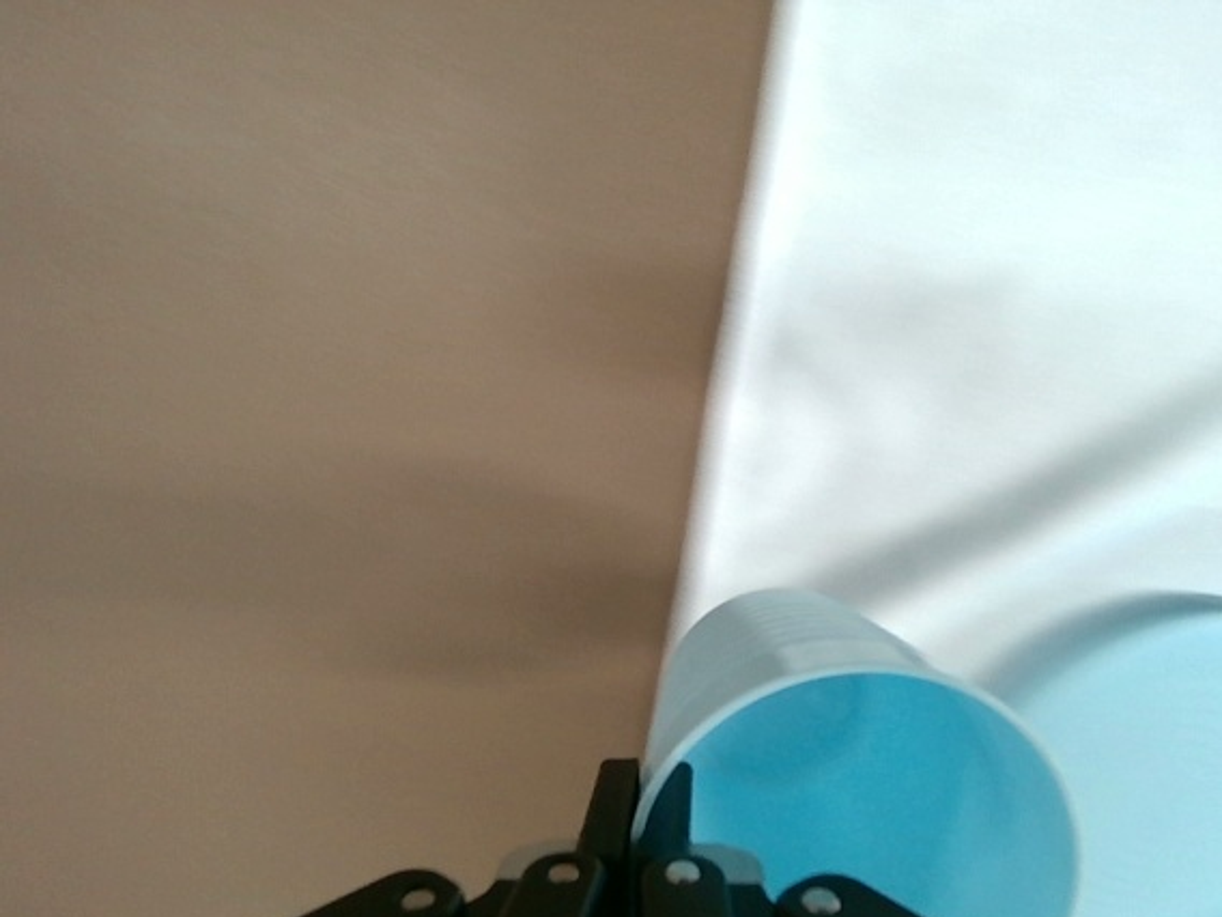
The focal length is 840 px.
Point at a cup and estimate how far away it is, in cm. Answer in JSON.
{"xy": [844, 758], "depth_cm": 21.0}
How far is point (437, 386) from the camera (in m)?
0.255
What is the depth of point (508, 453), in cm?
26.3
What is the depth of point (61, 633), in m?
0.269
